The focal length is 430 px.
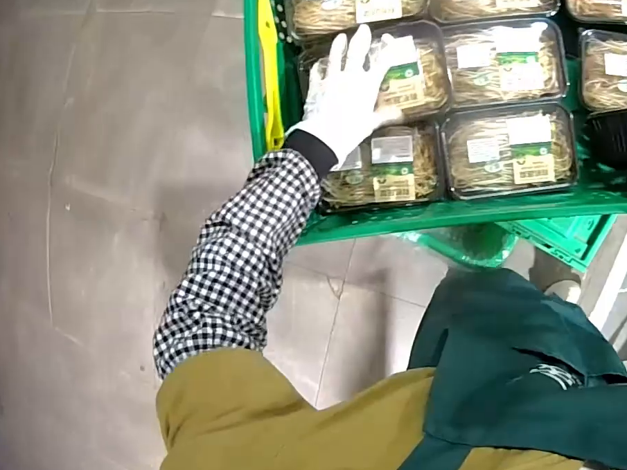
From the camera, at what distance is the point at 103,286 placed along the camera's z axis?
5.904ft

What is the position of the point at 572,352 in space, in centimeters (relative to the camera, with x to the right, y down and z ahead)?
(30.2, 13.8, 42.6)

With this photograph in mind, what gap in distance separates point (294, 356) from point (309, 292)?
266mm

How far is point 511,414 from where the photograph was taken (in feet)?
0.772

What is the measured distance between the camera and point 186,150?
153.8 cm

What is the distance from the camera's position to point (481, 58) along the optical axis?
50.2cm

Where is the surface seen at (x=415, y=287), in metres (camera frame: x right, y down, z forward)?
(0.336, 0.172, 1.383)

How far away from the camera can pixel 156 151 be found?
60.26 inches

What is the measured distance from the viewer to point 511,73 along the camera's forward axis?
0.494 meters

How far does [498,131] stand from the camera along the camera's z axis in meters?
0.516

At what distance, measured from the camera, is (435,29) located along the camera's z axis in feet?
1.550

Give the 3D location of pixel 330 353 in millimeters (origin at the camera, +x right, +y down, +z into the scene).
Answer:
(53, 423, 1506)

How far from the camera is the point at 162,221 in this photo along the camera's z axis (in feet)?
5.313
